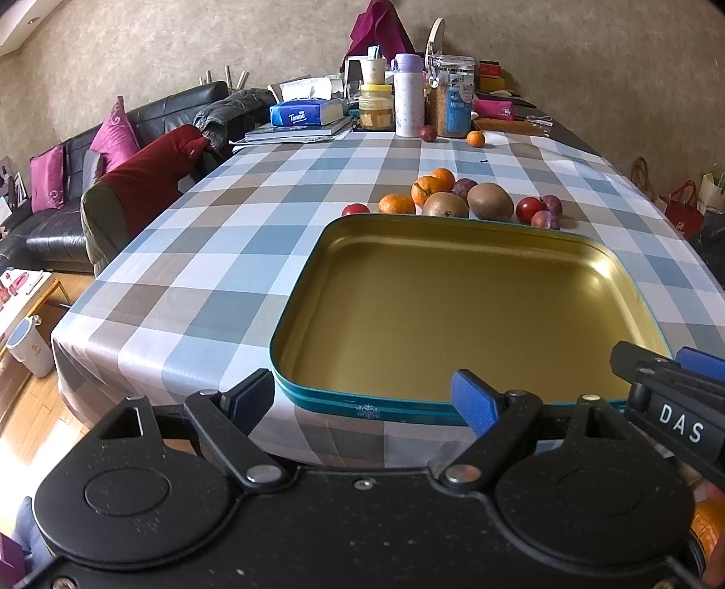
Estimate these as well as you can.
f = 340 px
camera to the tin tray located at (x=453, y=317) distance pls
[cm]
27.7 centimeters
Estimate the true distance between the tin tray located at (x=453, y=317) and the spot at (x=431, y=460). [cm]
11.8 centimeters
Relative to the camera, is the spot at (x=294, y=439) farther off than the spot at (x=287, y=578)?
Yep
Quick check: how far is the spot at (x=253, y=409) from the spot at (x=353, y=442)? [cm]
13.7 centimeters
